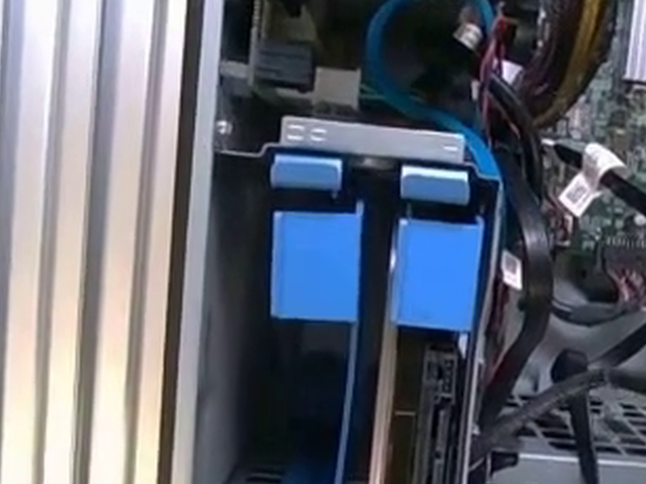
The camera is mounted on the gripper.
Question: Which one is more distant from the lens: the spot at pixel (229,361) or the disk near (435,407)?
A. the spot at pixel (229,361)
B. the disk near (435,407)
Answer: A.

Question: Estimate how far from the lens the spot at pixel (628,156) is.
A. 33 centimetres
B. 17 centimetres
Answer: A.

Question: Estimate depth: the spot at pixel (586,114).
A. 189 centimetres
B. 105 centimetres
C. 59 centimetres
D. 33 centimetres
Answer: D.

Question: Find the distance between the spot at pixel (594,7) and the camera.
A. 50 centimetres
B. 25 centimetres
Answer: B.

